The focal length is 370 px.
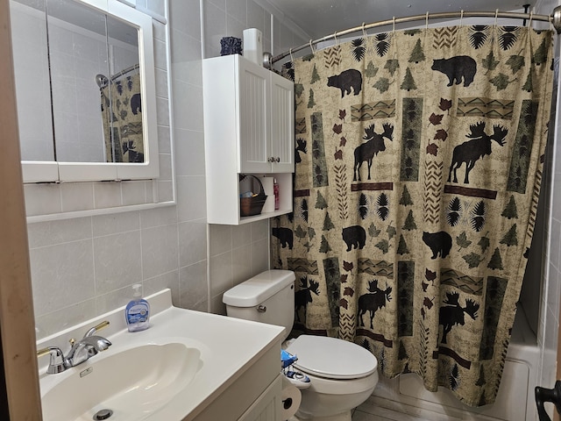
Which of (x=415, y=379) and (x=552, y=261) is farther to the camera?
(x=415, y=379)

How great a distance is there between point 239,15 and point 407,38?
0.86 m

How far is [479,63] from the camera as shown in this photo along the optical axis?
5.76 ft

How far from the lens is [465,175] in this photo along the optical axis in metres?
1.82

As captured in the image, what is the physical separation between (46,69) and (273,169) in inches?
44.1

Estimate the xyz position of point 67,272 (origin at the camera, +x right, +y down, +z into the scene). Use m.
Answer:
(-0.65, 0.19, 1.15)

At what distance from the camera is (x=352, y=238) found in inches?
81.6

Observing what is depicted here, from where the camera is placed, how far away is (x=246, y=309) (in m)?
1.77

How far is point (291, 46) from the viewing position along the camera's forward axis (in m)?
2.50

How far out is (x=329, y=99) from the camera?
2.09 meters

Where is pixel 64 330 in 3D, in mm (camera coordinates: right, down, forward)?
(-663, 367, 1148)

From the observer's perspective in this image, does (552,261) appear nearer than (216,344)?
No

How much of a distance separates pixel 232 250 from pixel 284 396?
2.50 feet

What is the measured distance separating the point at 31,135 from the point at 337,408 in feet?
5.31

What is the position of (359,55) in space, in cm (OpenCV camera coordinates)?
(42, -82, 199)

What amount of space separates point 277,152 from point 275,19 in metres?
0.88

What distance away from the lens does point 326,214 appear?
85.2 inches

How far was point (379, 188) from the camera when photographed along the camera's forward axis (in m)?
2.00

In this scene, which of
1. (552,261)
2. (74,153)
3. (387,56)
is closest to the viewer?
(74,153)

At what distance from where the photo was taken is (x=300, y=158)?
2.22 meters

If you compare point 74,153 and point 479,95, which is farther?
point 479,95

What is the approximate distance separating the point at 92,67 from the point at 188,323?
3.07ft

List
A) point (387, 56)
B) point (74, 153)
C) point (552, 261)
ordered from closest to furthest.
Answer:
point (74, 153) → point (552, 261) → point (387, 56)
